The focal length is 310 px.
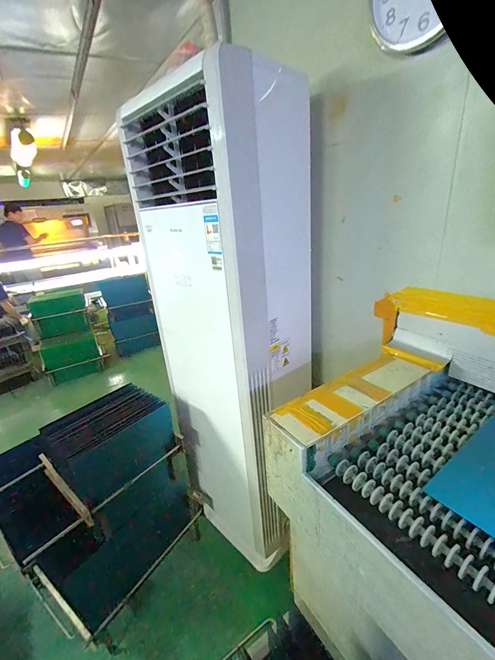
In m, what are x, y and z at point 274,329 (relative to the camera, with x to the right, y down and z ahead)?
(0.095, -0.001, 1.064)

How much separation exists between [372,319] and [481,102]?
25.41 inches

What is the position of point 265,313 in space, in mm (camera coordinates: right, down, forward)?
(61, -56, 1022)

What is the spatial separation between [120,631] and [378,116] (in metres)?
2.110

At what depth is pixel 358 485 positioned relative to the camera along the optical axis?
25.63 inches

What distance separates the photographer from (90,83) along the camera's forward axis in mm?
2080

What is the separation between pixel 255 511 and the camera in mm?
1385

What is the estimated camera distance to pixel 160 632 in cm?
126.4

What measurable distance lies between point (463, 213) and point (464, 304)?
24.8cm

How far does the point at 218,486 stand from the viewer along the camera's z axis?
5.537 feet

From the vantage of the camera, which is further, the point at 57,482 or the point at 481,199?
the point at 57,482

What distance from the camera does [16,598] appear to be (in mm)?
1403

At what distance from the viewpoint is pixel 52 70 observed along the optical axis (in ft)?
6.686

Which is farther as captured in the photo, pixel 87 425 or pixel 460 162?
pixel 87 425

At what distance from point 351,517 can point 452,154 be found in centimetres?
90.6

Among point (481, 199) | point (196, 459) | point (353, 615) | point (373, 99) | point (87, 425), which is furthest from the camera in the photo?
point (196, 459)

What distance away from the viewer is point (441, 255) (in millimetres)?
883

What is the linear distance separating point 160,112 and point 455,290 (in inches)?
41.16

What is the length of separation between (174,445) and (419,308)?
44.37 inches

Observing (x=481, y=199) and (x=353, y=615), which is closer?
(x=353, y=615)

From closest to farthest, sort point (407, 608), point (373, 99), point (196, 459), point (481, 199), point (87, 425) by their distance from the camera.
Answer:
point (407, 608) → point (481, 199) → point (373, 99) → point (87, 425) → point (196, 459)

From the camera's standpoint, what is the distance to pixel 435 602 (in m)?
0.447

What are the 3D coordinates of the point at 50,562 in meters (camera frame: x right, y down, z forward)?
(-0.852, 1.008, 1.326)
